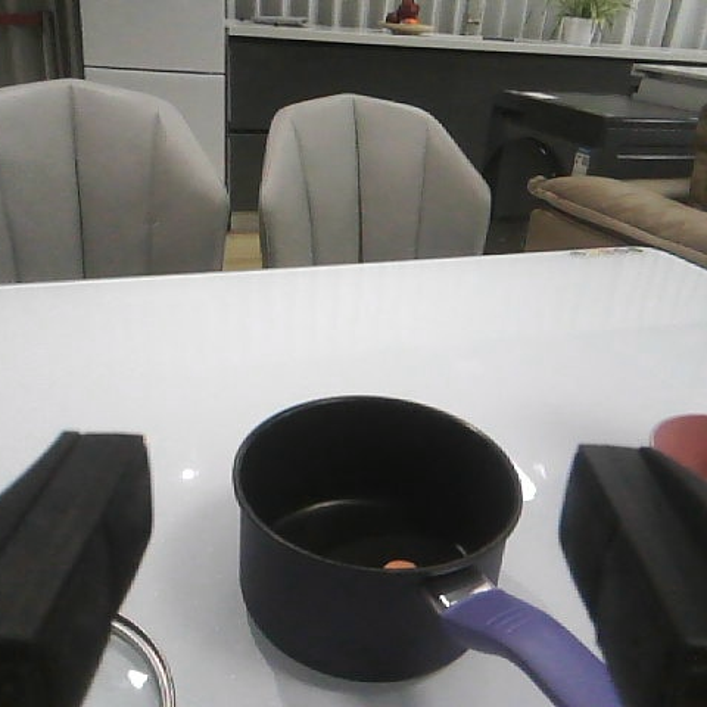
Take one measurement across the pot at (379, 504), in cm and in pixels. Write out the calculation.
Physical size ≈ 16.0 cm
Opposite edges: (415, 677), (448, 414)
Apparent size = sqrt((448 - 415)^2 + (677 - 414)^2) = 265 px
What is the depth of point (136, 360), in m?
0.709
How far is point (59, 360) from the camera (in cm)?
69.7
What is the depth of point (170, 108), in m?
1.323
